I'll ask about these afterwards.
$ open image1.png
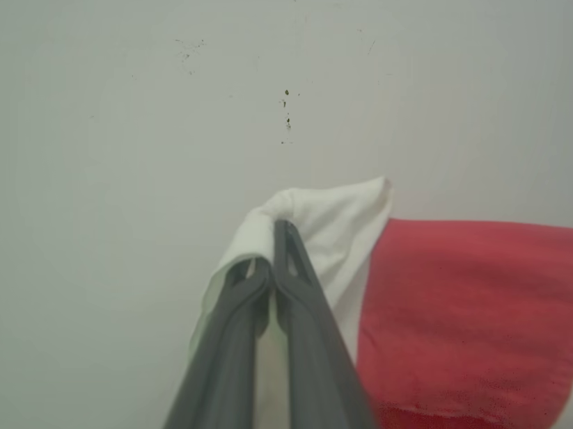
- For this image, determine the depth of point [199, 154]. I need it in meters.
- Roughly 0.251 metres from the viewpoint.
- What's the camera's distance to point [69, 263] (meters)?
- Around 0.303 metres.
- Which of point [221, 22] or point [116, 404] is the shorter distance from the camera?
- Point [221, 22] is closer.
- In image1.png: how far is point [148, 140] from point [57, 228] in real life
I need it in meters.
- It comes to 0.137 metres.
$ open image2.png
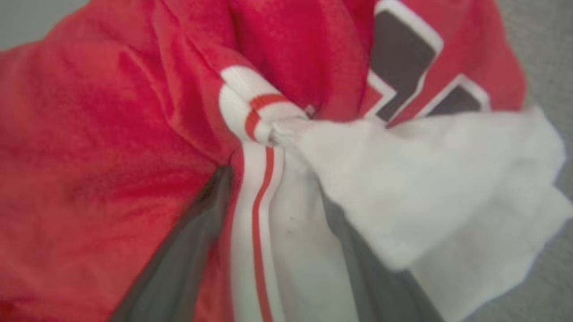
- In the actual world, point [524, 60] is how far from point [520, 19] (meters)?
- Around 0.024 metres, point to point.
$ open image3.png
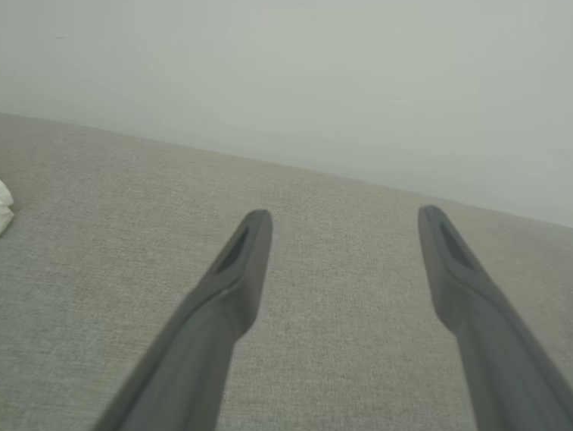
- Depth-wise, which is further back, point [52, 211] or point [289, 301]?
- Point [52, 211], it's more distant.
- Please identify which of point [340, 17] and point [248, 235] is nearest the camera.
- The closer one is point [248, 235].
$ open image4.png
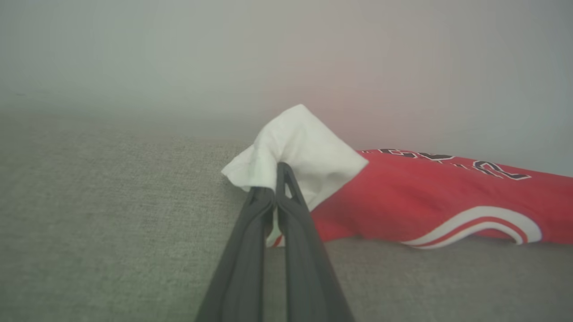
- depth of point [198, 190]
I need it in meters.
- Point [198, 190] sits about 0.166 metres away.
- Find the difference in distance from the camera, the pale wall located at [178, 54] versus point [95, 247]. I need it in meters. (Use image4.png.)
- Something like 0.178 metres.
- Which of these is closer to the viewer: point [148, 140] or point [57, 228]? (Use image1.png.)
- Point [148, 140] is nearer.
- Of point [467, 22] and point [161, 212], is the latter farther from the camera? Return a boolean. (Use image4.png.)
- False
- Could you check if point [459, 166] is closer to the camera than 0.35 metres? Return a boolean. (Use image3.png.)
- False
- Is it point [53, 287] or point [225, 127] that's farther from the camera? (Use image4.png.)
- Point [225, 127], by depth.
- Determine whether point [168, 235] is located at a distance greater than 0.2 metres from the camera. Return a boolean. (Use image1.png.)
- True
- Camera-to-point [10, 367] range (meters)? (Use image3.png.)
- Somewhere near 0.224 metres.
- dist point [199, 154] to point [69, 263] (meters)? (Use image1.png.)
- Approximately 0.166 metres.
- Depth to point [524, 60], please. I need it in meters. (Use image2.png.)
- Roughly 0.098 metres from the viewpoint.
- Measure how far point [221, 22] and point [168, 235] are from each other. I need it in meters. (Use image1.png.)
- ~0.165 metres
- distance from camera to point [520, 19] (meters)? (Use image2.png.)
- 0.102 metres.
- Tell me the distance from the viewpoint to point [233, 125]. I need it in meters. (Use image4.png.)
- 0.376 metres or so.
